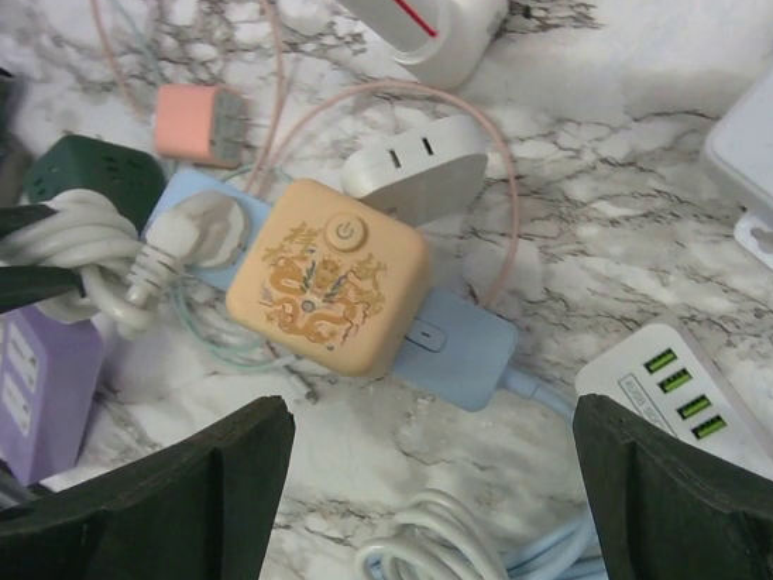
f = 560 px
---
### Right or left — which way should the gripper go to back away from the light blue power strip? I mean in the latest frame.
right

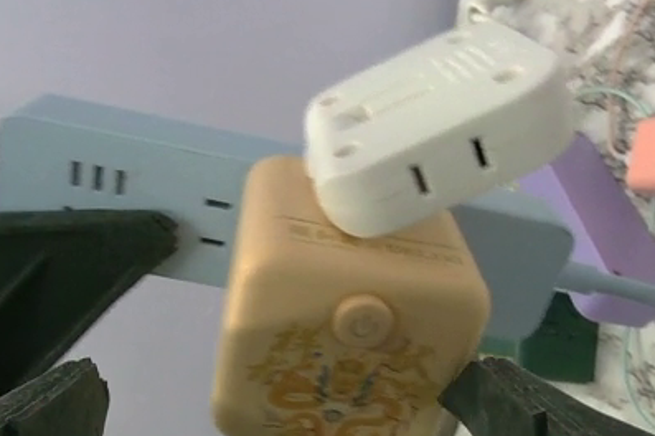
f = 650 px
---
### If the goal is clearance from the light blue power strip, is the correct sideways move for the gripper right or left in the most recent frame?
right

